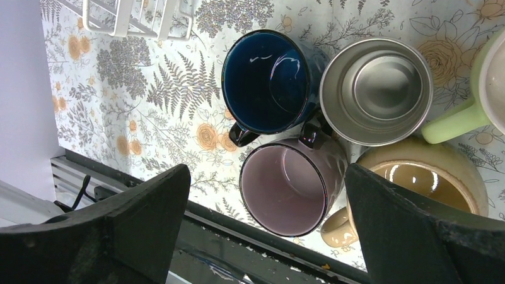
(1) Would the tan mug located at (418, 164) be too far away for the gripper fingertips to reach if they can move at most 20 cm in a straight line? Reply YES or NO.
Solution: NO
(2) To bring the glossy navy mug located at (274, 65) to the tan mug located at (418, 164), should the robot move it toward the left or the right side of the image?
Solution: right
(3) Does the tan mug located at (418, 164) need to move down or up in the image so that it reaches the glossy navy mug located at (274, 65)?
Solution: up
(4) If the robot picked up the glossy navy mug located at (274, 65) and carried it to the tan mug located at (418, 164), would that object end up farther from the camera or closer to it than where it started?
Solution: closer
